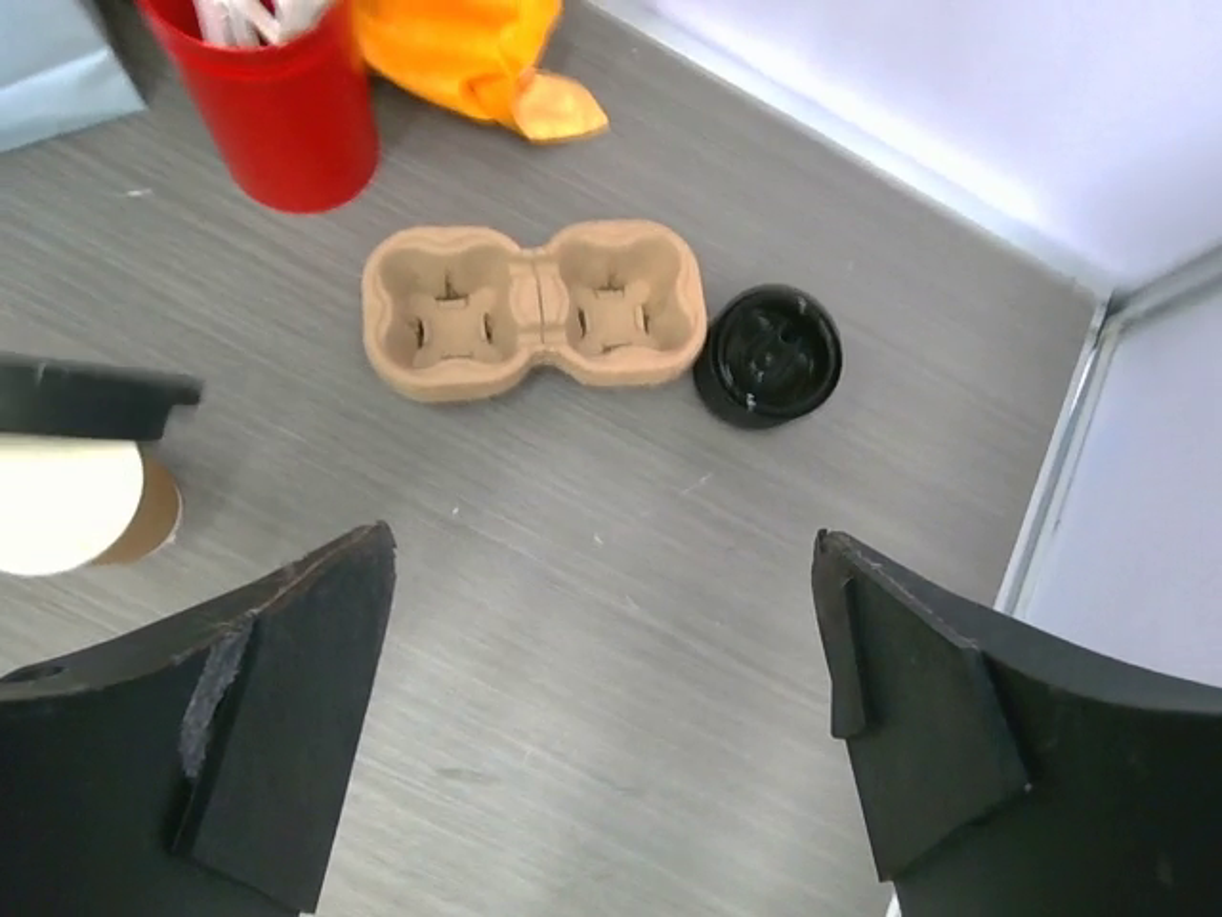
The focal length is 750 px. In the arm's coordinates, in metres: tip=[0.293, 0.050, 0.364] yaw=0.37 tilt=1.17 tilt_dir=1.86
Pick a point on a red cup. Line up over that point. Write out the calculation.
Red cup: pixel (287, 109)
Going straight down, the gripper lands at: (506, 637)
Gap right in the image ≈ -0.145 m
Gap up in the image ≈ 0.285 m
Image right, in the arm's axes = (cos(yaw), sin(yaw)) = (cos(0.37), sin(0.37)) = (0.932, 0.362)
Image up, in the arm's axes = (-sin(yaw), cos(yaw)) = (-0.362, 0.932)
Move = gap right * image right + gap up * image up = -0.145 * (0.932, 0.362) + 0.285 * (-0.362, 0.932) = (-0.238, 0.213) m
Goal = tip + move = (0.293, 0.050) + (-0.238, 0.213) = (0.055, 0.263) m
Distance to move = sqrt((-0.238)^2 + 0.213^2) = 0.319 m
Already lined up (within 0.02 m)? 0.319 >= 0.02, so no
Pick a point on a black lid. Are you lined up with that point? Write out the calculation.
Black lid: pixel (48, 396)
Going straight down, the gripper lands at: (506, 637)
Gap right in the image ≈ -0.133 m
Gap up in the image ≈ 0.042 m
Image right, in the arm's axes = (cos(yaw), sin(yaw)) = (cos(0.37), sin(0.37)) = (0.932, 0.362)
Image up, in the arm's axes = (-sin(yaw), cos(yaw)) = (-0.362, 0.932)
Move = gap right * image right + gap up * image up = -0.133 * (0.932, 0.362) + 0.042 * (-0.362, 0.932) = (-0.139, -0.009) m
Goal = tip + move = (0.293, 0.050) + (-0.139, -0.009) = (0.154, 0.041) m
Distance to move = sqrt((-0.139)^2 + (-0.009)^2) = 0.139 m
Lined up (within 0.02 m)? 0.139 >= 0.02, so no
